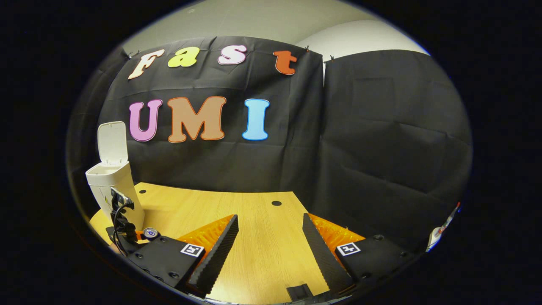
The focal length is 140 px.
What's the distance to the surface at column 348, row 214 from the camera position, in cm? approx. 73.0 cm
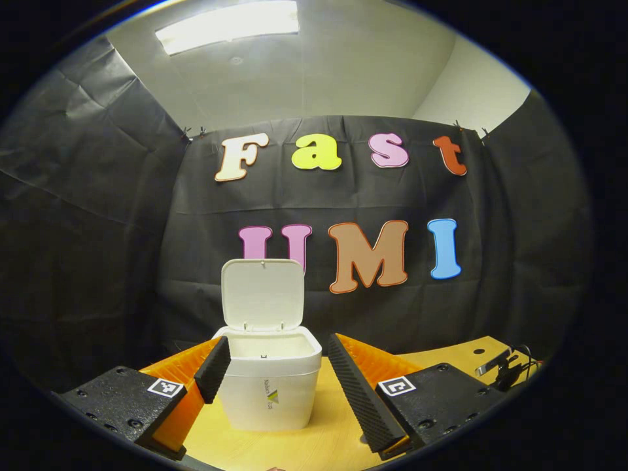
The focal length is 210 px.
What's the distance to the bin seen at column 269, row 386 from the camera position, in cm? approx. 25.9 cm
